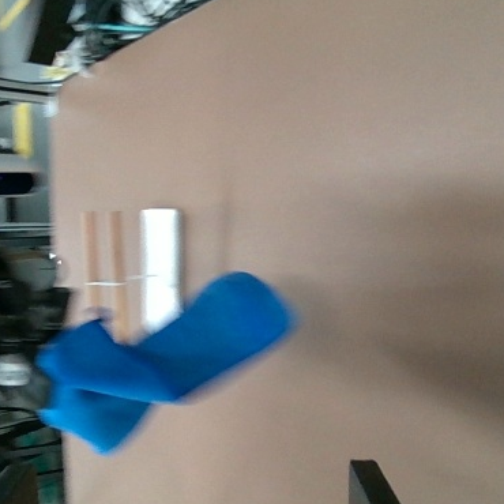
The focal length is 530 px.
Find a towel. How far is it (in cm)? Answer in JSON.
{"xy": [177, 352], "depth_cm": 44.2}
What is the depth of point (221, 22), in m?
0.772
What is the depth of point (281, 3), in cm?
67.1
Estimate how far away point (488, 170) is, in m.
0.478
